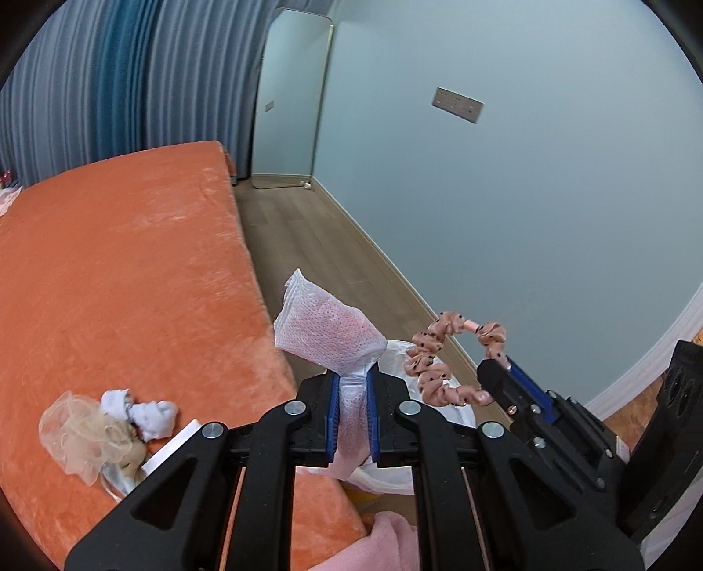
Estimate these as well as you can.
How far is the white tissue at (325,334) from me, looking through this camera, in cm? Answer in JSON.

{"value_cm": 10.1}

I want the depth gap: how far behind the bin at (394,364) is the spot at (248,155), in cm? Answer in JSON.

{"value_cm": 128.2}

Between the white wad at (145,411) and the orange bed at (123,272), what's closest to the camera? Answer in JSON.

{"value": "white wad"}

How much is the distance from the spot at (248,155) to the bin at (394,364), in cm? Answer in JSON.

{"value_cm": 189.5}

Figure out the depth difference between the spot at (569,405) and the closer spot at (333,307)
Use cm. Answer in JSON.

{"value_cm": 2.2}

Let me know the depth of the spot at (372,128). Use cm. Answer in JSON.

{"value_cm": 131.5}

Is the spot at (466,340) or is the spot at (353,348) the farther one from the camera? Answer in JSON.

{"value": "spot at (466,340)"}

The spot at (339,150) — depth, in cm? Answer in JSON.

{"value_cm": 164.3}

